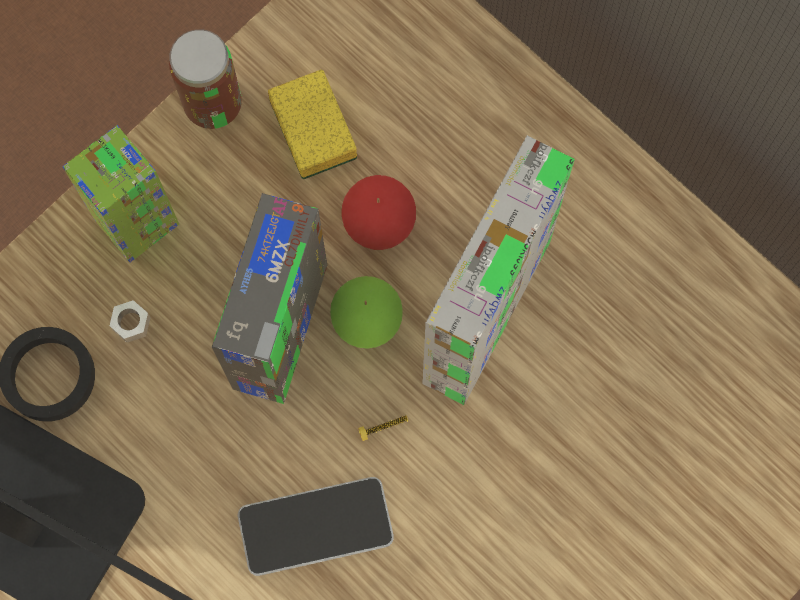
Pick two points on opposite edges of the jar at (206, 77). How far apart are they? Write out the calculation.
True span ~ 6.6 cm
Opposite edges: (176, 88), (234, 69)
Span in pixels = sqrt((234 - 176)**2 + (88 - 69)**2) = 61 px
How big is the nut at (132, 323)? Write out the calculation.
True span ~ 4.8 cm
Opposite edges: (114, 307), (145, 335)
Span in pixels = sqrt((145 - 114)**2 + (335 - 307)**2) = 42 px
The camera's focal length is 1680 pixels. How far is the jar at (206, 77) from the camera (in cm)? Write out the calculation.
Depth = focal length * true span / span in pixels = 1680 * 6.6 / 61 = 181.8 cm
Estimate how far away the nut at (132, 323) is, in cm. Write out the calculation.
Depth = focal length * true span / span in pixels = 1680 * 4.8 / 42 = 192.0 cm
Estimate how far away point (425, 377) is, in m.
1.813
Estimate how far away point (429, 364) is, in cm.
174.1
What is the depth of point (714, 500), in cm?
182.1
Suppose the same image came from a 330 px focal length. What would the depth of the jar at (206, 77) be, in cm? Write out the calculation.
Depth = focal length * true span / span in pixels = 330 * 6.6 / 61 = 35.7 cm
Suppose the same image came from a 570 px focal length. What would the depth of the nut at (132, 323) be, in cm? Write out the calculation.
Depth = focal length * true span / span in pixels = 570 * 4.8 / 42 = 65.1 cm
